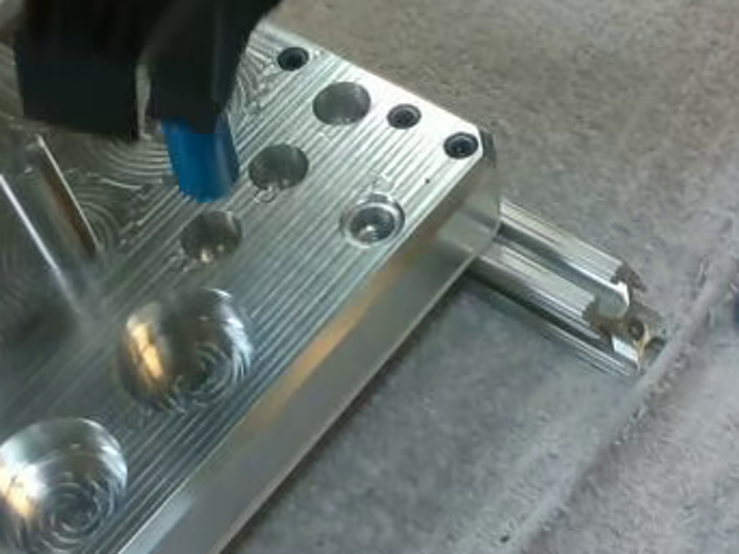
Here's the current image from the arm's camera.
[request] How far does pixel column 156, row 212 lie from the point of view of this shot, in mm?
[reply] 398 millimetres
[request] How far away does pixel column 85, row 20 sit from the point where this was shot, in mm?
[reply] 229 millimetres
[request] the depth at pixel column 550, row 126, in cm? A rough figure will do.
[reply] 47 centimetres
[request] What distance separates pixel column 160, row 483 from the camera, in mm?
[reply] 346 millimetres
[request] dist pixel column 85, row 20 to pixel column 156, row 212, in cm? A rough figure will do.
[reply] 17 centimetres
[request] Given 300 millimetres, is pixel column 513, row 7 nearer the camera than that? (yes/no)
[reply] no
